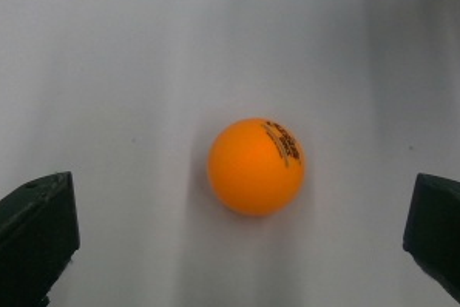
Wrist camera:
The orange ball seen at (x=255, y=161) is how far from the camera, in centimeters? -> 12.5 cm
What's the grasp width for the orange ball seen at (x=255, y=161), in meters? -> 0.037 m
